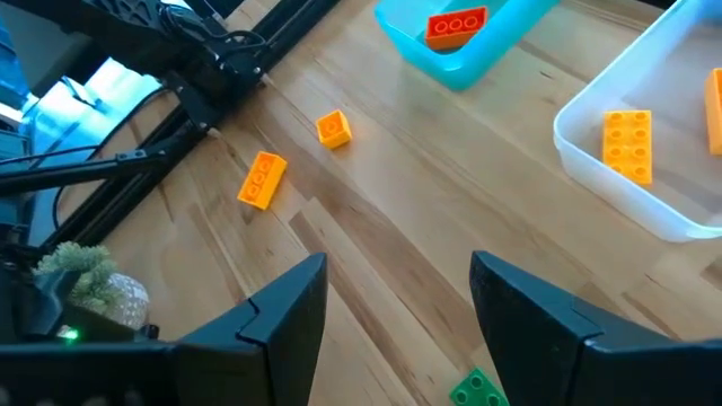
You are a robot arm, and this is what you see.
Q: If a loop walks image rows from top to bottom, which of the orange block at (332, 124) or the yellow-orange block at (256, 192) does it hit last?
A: the yellow-orange block
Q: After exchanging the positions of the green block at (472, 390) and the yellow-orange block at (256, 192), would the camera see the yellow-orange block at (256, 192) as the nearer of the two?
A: yes
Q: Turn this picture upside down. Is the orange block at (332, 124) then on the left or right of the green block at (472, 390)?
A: right
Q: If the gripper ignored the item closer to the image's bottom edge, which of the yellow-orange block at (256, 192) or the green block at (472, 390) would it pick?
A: the yellow-orange block
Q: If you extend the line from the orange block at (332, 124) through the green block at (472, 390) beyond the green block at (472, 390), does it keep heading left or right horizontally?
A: right
